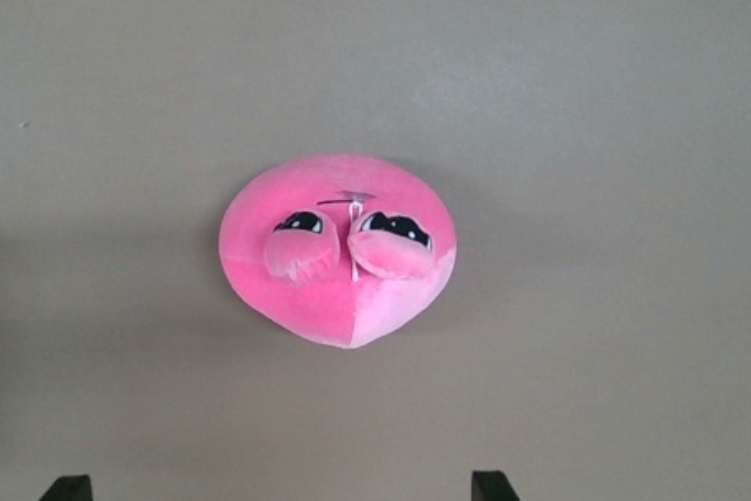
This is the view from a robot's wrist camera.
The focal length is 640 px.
1. How wide does the toy measure in centimeters?
Probably around 15.9 cm.
